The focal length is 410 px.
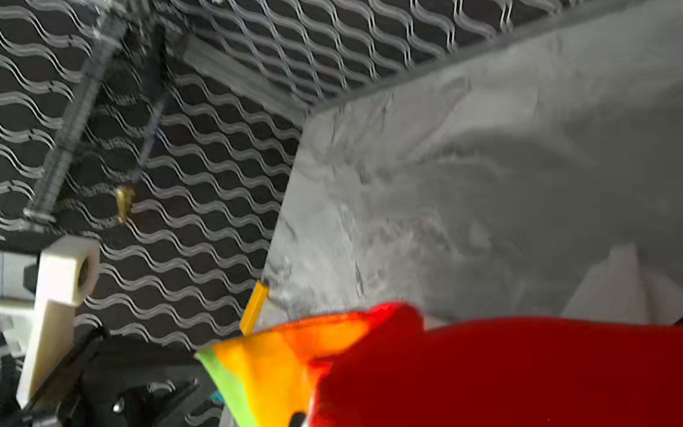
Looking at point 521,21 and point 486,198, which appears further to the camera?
point 521,21

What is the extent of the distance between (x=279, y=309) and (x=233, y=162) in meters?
0.307

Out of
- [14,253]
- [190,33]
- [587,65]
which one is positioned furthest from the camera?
[190,33]

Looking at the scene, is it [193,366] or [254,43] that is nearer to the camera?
[193,366]

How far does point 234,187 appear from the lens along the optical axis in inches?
32.73

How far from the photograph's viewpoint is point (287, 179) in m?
0.906

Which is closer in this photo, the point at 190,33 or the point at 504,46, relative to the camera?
the point at 504,46

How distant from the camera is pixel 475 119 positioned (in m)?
0.496

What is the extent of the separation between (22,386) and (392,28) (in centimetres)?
56.7

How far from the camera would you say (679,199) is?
1.045 feet

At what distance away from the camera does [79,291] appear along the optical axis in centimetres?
23.1

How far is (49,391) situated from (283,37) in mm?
606

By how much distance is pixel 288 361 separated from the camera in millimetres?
242

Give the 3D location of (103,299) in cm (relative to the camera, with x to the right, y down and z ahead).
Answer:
(-41.4, 13.9, 68.3)

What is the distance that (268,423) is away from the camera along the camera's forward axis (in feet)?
0.778

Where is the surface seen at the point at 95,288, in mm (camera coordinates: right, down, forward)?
(-425, 120, 676)

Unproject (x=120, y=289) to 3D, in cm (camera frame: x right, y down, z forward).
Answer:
(-39.5, 12.6, 69.9)

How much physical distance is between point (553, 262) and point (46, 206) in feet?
2.286

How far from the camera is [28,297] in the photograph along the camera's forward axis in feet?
0.716

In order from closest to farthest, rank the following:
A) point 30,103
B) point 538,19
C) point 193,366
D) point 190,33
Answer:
1. point 193,366
2. point 538,19
3. point 30,103
4. point 190,33

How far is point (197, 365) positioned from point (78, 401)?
67 mm

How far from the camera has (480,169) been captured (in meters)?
0.468

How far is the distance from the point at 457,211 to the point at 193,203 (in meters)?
0.522
